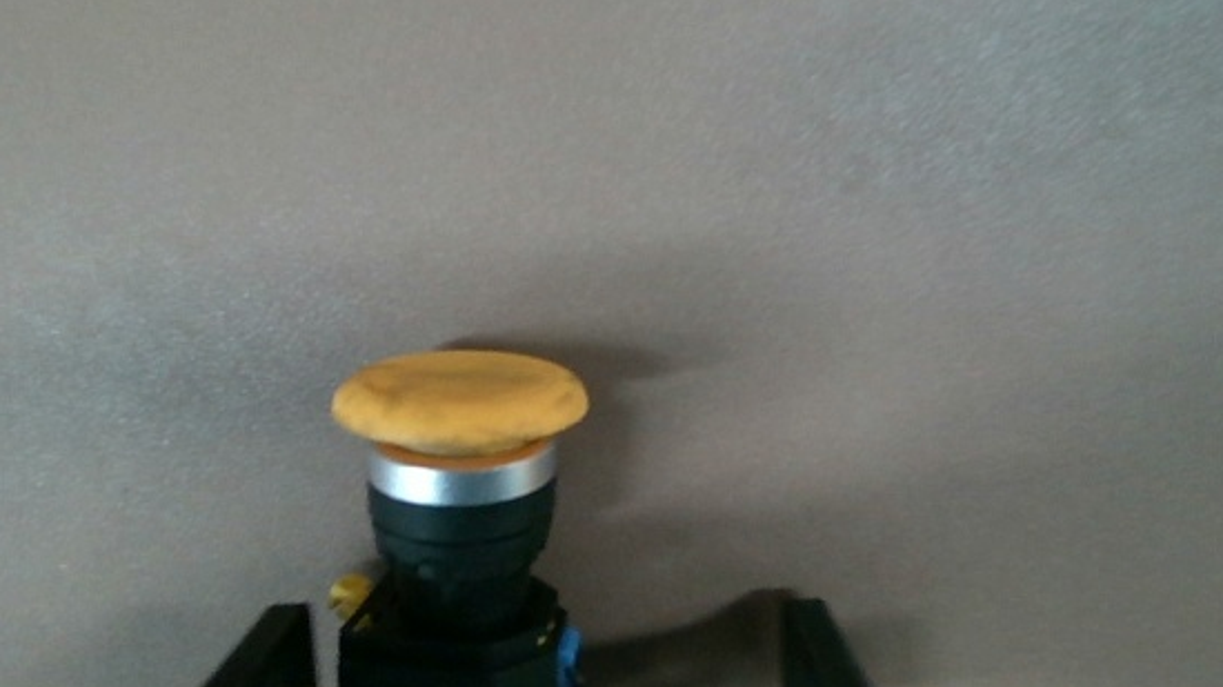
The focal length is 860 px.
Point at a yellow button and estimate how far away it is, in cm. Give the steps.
Location: (454, 405)
Edge pixels: (334, 403), (588, 403)
Apparent size = 588 - 334 = 254 px
Physical size: about 3.9 cm
Depth = focal length * physical size / apparent size = 860 * 3.9 / 254 = 13.2 cm
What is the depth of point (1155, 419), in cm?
13.9
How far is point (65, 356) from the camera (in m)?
0.15
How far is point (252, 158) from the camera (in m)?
0.15
